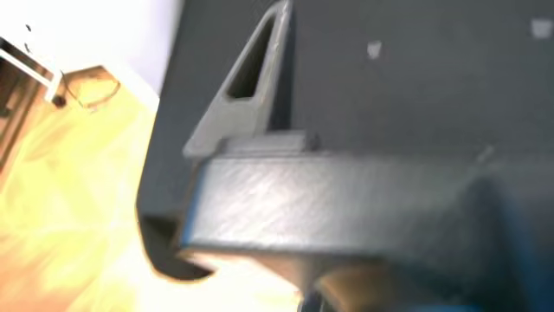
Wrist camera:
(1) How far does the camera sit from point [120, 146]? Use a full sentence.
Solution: The distance between the lens and point [120, 146] is 19 inches.
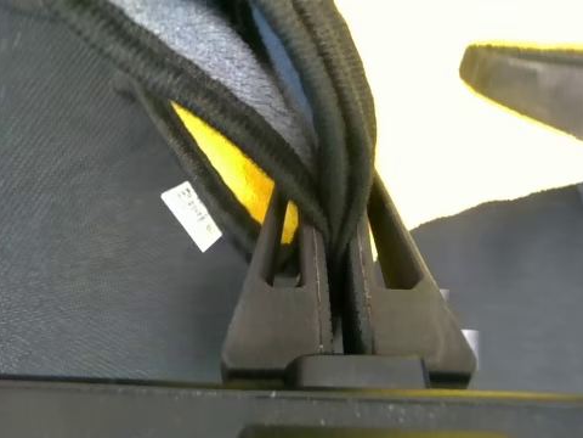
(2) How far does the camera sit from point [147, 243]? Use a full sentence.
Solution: The distance between the lens and point [147, 243] is 6 inches.
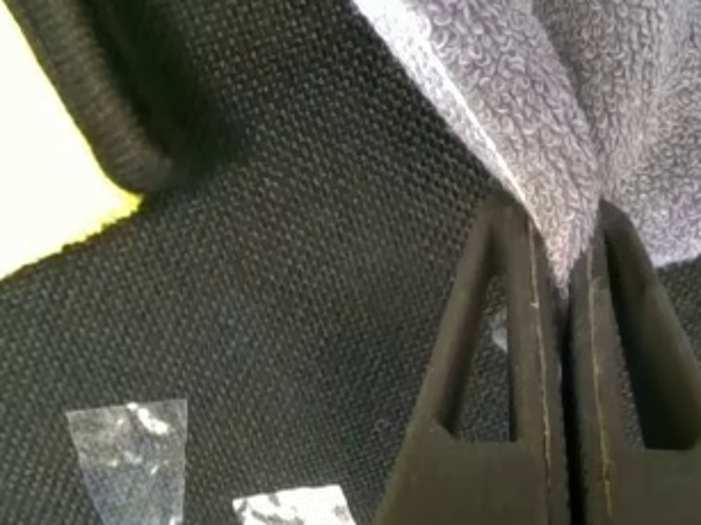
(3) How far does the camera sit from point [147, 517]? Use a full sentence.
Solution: The distance between the lens and point [147, 517] is 5 inches.
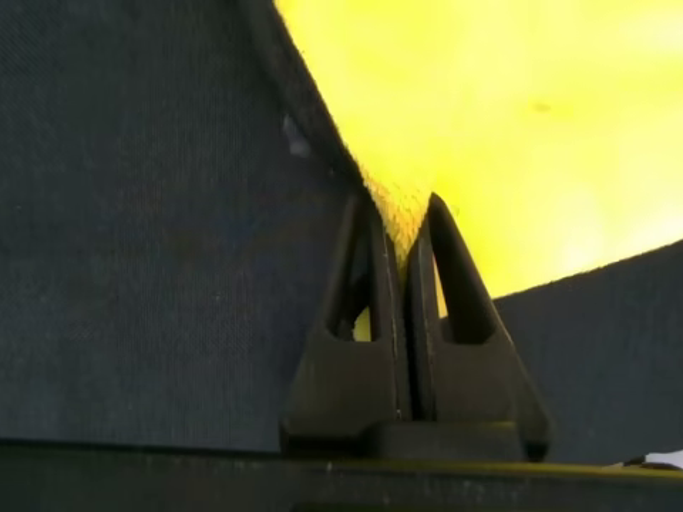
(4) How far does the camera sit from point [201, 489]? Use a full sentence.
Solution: The distance between the lens and point [201, 489] is 2 inches.
